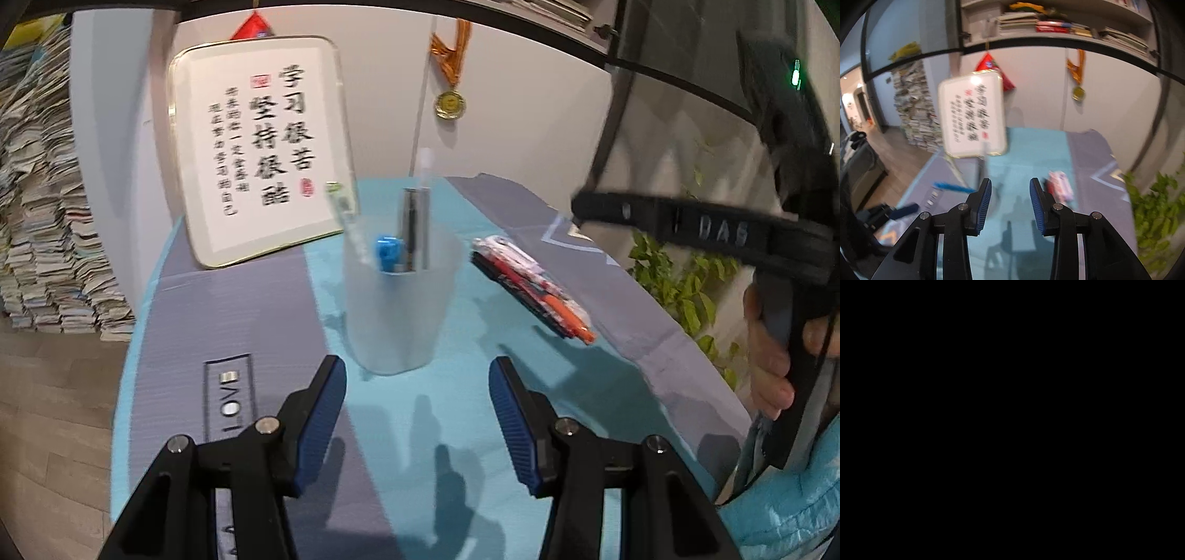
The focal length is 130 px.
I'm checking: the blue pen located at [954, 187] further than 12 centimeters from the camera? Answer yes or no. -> Yes
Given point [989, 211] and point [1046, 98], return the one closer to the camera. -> Point [989, 211]
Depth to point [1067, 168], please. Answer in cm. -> 31.8 centimeters
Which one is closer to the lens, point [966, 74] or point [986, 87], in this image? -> Point [986, 87]
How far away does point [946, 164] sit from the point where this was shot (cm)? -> 35.9 centimeters
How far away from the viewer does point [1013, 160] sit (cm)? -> 35.8 centimeters
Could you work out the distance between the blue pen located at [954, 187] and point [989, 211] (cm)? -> 9.8 centimeters
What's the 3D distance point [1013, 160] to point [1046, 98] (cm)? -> 36.0 centimeters
